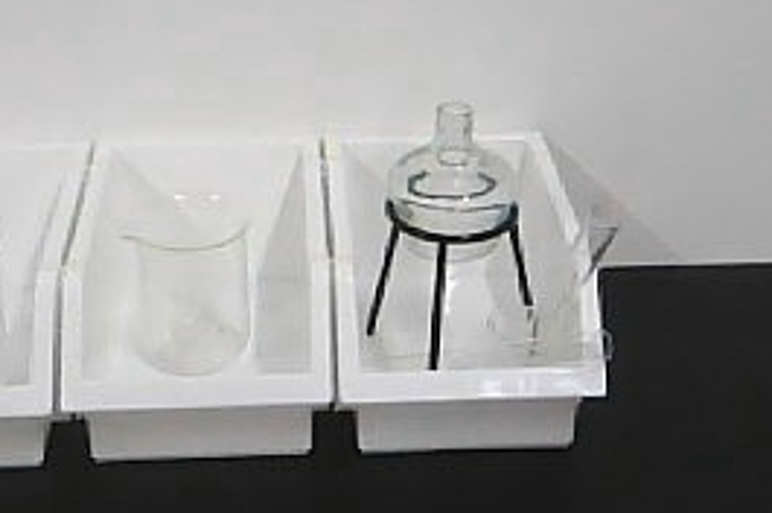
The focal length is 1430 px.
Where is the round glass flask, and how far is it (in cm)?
(458, 205), 90.2 cm
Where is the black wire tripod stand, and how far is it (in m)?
(447, 234), 0.868 m
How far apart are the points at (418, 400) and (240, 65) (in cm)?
28.1
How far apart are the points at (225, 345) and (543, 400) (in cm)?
23.2
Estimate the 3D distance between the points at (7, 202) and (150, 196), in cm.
9.8
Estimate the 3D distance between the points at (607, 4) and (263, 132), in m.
0.252
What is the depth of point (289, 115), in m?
0.998
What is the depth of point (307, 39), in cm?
97.5
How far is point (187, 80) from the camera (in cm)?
98.0
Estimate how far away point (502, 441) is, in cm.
85.4
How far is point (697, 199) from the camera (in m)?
1.037
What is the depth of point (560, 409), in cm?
83.8
